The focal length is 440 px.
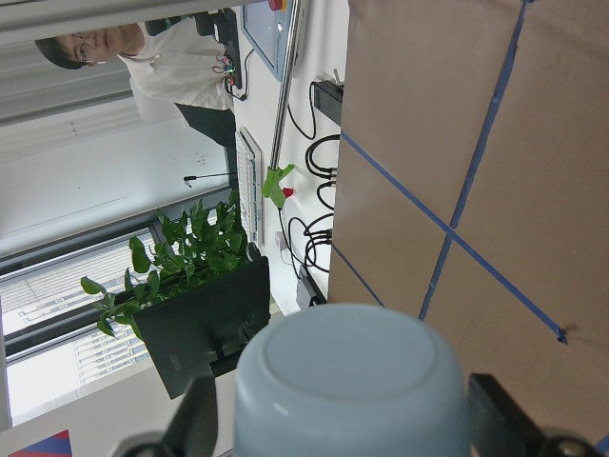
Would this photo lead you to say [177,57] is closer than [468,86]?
No

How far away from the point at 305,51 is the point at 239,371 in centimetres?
78.2

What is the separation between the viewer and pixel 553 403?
18.16 inches

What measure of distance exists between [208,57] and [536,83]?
1309mm

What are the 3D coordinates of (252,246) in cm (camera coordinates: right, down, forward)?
(-19.4, 6.3, 159.0)

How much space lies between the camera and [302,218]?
112.3 centimetres

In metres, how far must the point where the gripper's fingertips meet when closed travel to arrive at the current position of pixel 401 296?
0.522

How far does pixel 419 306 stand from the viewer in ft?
2.066

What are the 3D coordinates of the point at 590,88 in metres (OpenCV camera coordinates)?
(0.206, -0.102, 0.320)

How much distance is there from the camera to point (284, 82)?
812 mm

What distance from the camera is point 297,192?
1.095 m

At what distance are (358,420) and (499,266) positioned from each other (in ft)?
1.332

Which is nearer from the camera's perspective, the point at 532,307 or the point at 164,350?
the point at 532,307

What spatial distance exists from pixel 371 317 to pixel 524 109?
32.0 cm

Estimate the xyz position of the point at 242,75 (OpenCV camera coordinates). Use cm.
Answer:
(-16.8, -39.9, 115.5)

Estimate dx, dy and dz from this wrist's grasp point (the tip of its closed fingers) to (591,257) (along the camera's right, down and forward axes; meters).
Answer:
(0.224, -0.034, 0.205)

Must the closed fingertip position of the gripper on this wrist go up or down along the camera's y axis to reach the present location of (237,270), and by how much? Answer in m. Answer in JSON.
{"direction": "down", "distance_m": 0.038}

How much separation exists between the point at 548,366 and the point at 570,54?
0.300 meters

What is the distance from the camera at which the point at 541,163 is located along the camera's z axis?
0.376 metres

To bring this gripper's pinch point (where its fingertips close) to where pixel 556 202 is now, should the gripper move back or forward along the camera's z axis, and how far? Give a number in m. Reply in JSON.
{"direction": "forward", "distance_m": 0.217}

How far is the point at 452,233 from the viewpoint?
512 mm

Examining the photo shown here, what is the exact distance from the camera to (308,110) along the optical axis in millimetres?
881

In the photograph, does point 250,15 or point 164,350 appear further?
point 164,350

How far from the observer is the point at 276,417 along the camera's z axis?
10.8 cm

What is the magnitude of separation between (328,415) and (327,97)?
0.697 m

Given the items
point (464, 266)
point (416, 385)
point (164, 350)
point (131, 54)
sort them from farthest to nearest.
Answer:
point (131, 54) > point (164, 350) > point (464, 266) > point (416, 385)

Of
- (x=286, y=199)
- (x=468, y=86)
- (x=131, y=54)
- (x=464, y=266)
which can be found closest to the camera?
(x=468, y=86)
